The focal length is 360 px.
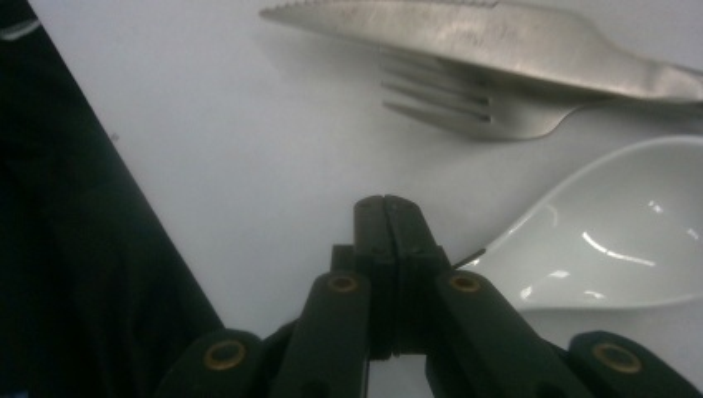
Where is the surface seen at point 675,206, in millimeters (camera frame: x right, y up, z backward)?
(79, -2, -87)

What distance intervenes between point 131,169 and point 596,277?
151 mm

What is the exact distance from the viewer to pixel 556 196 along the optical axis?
0.326ft

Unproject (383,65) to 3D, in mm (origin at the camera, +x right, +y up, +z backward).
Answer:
(11, 46, -124)

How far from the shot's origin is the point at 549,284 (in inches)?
3.56

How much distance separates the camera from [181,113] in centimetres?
13.2

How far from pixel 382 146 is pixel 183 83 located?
0.078 meters

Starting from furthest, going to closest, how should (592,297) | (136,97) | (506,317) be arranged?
(136,97) → (592,297) → (506,317)

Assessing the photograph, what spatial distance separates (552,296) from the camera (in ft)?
0.295

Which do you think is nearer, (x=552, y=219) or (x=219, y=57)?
(x=552, y=219)

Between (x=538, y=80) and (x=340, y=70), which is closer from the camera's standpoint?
(x=538, y=80)

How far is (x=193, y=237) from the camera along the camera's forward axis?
0.125 metres

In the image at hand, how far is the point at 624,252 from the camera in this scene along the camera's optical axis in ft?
0.293

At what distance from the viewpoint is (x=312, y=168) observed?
4.83 inches

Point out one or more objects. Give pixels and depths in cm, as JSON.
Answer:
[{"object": "glossy white ceramic soup spoon", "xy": [612, 241], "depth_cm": 9.0}, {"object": "serrated steel table knife", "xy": [498, 38], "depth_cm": 10.4}, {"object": "steel fork", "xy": [473, 103], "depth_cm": 11.5}]

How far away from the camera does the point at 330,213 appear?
120 millimetres

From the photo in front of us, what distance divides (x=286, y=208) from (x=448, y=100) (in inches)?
2.54

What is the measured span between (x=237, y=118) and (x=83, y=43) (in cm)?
7.4
